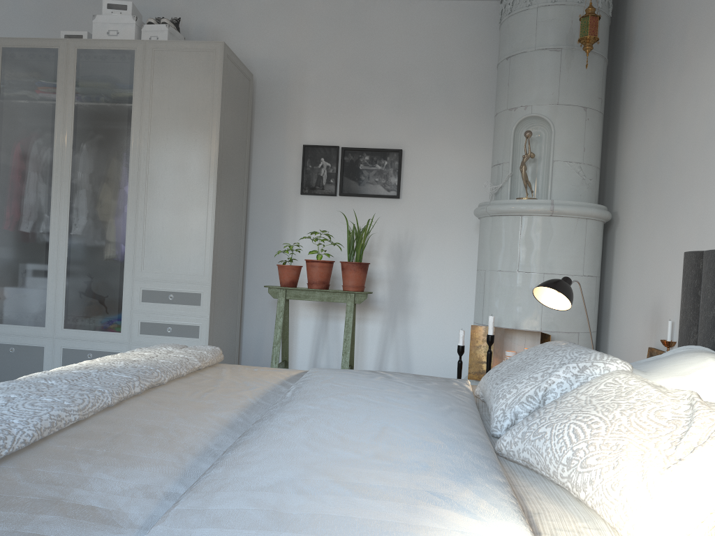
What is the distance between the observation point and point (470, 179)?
416 centimetres

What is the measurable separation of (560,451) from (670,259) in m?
1.97

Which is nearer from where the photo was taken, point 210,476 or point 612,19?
point 210,476

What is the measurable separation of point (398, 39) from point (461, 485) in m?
3.75

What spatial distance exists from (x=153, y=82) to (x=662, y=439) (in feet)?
11.2

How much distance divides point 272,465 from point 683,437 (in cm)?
67

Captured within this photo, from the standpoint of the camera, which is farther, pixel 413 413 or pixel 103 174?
pixel 103 174

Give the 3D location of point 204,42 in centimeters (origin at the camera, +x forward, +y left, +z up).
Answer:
(358, 88, 137)

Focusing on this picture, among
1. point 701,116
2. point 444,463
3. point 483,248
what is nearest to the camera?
point 444,463

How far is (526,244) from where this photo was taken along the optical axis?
3383mm

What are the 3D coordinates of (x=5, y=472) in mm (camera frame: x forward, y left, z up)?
(1044, 594, -325)

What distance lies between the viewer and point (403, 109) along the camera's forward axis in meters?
4.20

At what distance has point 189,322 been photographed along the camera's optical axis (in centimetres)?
361

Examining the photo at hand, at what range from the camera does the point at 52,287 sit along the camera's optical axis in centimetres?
370

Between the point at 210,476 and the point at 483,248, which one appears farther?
the point at 483,248

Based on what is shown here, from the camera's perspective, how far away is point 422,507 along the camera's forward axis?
0.93 metres

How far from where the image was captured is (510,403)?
5.03ft

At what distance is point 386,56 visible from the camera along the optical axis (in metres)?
4.21

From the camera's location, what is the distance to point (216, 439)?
129cm

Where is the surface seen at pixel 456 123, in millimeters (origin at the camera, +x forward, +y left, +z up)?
(4166, -665, 1052)

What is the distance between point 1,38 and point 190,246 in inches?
67.4

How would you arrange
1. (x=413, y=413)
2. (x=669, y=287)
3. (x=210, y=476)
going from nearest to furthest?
1. (x=210, y=476)
2. (x=413, y=413)
3. (x=669, y=287)

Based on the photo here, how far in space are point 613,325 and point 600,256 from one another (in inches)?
15.8
